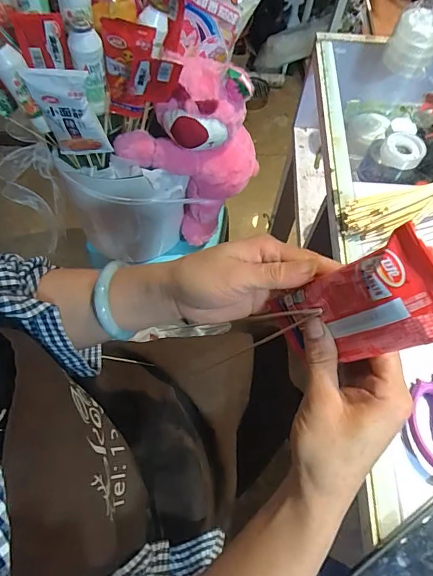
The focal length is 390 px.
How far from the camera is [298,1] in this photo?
1.593m

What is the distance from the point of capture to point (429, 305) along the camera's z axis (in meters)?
0.199

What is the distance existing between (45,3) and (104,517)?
57.7 cm

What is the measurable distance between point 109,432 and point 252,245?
0.731ft

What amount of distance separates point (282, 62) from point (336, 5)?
0.265m

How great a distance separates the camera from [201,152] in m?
0.583

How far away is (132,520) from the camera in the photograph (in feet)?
1.178

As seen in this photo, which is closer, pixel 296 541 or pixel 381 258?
pixel 381 258

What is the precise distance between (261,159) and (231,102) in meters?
1.006

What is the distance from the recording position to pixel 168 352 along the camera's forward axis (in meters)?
0.572

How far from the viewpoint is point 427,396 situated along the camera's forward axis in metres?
0.367

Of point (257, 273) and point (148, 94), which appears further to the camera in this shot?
point (148, 94)

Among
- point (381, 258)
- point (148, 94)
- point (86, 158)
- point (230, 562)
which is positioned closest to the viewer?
point (381, 258)

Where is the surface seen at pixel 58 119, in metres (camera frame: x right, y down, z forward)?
(-0.197, -0.211, 0.488)

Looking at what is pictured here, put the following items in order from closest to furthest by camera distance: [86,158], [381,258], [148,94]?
[381,258] → [148,94] → [86,158]

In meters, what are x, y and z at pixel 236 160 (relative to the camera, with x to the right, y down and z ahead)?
(0.031, -0.200, 0.617)

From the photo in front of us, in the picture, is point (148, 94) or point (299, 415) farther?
point (148, 94)

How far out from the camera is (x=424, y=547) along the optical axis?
30.4 cm

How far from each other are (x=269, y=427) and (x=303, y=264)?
482 millimetres

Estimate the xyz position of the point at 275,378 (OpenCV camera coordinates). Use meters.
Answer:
(0.100, 0.153, 0.672)

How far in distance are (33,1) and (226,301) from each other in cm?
47.5

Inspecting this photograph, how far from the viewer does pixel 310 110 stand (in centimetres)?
71.2

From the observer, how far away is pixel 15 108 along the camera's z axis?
56.4 cm
